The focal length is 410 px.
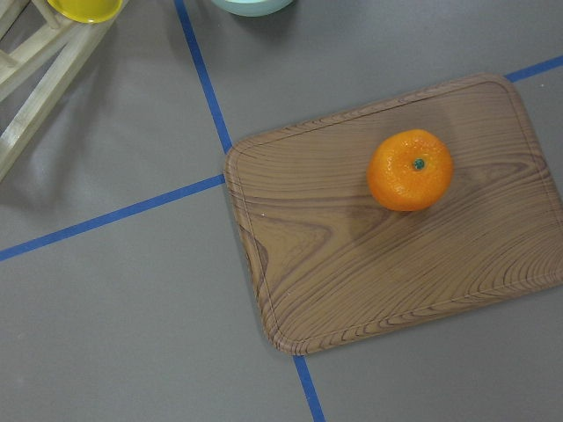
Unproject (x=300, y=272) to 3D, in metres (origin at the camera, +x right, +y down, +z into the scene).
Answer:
(0.017, 0.056, 0.382)

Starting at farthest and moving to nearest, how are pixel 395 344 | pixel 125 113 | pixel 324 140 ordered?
pixel 125 113 > pixel 324 140 > pixel 395 344

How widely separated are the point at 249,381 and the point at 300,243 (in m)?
0.135

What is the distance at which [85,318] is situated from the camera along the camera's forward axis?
391mm

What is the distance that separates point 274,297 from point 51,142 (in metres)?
0.281

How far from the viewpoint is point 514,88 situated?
40.4cm

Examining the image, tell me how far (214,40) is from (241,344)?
0.315 m

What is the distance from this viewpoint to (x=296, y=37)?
43.4 centimetres

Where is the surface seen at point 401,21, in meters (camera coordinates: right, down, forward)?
(0.126, -0.203, 0.431)

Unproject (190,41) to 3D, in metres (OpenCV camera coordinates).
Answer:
(-0.098, -0.184, 0.438)

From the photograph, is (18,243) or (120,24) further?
(120,24)

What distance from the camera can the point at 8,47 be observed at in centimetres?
44.6

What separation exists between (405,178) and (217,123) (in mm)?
197

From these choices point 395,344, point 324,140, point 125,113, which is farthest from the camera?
point 125,113

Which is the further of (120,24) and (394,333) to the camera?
(120,24)

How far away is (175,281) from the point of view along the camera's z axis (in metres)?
0.395

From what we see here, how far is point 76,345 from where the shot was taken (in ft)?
1.272

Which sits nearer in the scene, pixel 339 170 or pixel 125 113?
pixel 339 170

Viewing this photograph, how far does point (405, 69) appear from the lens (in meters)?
0.421

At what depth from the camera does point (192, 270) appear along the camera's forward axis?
396 millimetres

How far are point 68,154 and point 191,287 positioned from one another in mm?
190

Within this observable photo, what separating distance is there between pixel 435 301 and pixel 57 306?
1.164 feet

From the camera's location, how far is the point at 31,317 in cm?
39.4
